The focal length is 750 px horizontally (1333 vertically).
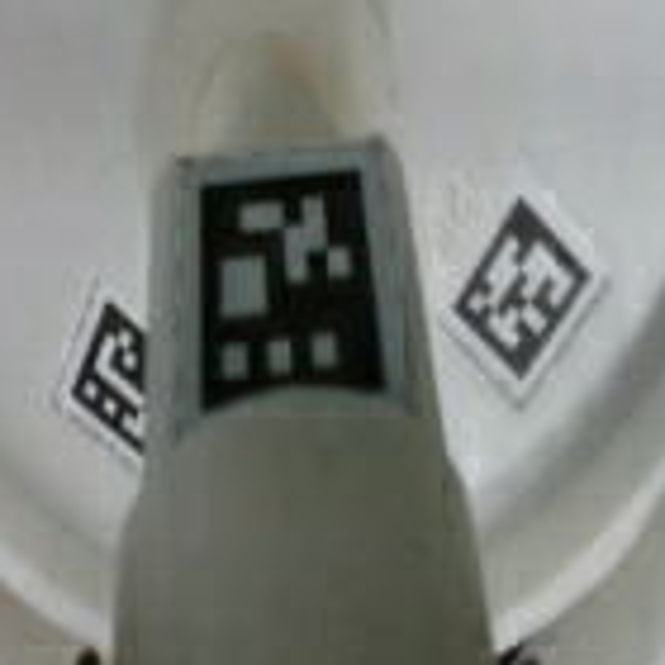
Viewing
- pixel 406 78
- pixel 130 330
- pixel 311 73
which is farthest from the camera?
pixel 130 330

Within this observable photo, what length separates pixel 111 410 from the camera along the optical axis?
0.18 m

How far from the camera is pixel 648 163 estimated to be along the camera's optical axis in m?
0.15

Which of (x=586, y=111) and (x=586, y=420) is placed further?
(x=586, y=420)

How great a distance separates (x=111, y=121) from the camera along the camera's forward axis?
5.85 inches

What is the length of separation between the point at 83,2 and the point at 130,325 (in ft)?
0.15

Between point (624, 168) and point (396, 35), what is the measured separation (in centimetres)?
4.8

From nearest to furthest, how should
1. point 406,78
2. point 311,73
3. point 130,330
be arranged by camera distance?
point 311,73 < point 406,78 < point 130,330

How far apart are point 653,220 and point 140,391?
113 mm

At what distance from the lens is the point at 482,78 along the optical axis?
0.15m

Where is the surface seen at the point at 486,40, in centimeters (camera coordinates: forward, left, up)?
(14.5, -2.9, 3.1)

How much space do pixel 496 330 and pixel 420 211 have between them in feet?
0.08

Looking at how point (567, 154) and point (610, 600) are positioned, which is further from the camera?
point (610, 600)

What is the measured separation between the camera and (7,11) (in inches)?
5.48

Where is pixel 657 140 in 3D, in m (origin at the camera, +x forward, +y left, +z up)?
(0.152, -0.062, 0.021)

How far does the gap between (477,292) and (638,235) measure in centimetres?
3.2

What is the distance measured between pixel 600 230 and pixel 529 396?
0.089ft

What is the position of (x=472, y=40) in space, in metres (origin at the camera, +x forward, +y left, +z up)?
(0.145, -0.026, 0.031)

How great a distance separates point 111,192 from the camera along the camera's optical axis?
0.507 ft

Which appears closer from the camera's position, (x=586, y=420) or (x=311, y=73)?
(x=311, y=73)

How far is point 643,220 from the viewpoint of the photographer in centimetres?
15.9

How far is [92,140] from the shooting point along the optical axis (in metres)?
0.15

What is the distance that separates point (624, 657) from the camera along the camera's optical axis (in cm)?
18.0
